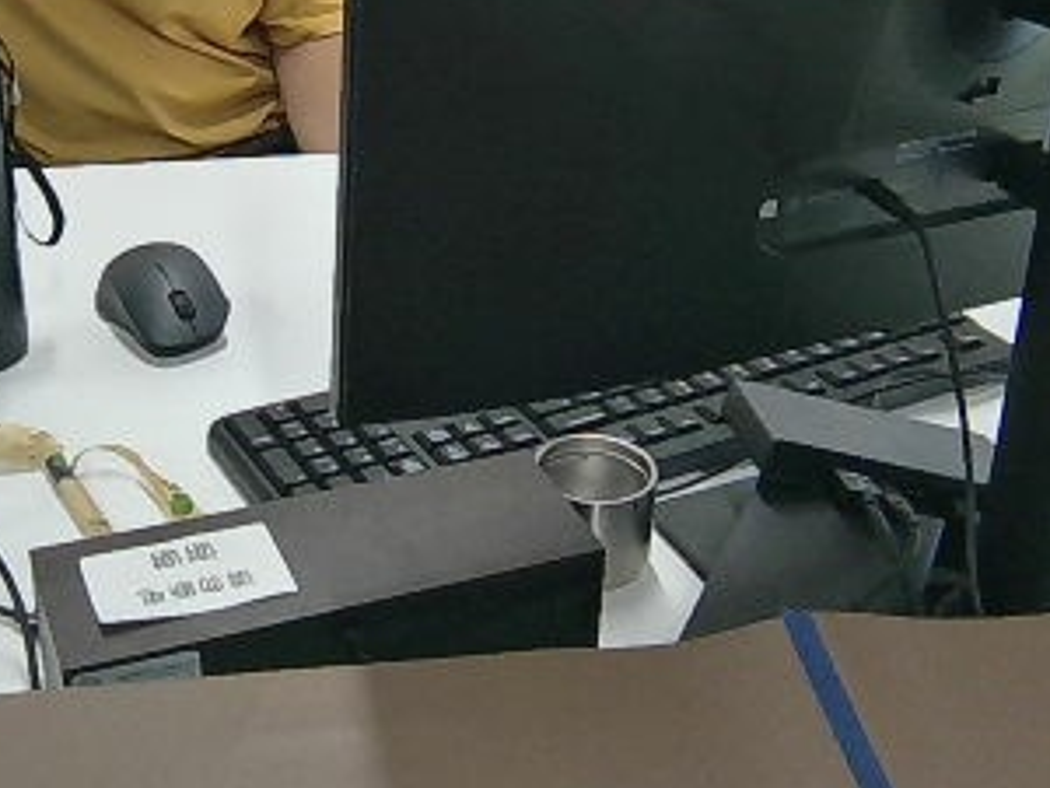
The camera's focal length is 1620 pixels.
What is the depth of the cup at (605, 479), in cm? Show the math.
True size ≈ 6.5 cm
Edges: (582, 435), (646, 555)
Apparent size = √((646 − 582)² + (555 − 435)²) = 136 px
Distance = focal length × true size / apparent size = 1620 × 6.5 / 136 = 77.4 cm
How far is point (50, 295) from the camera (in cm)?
101.5
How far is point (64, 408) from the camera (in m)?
0.90
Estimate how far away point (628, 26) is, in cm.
57.7
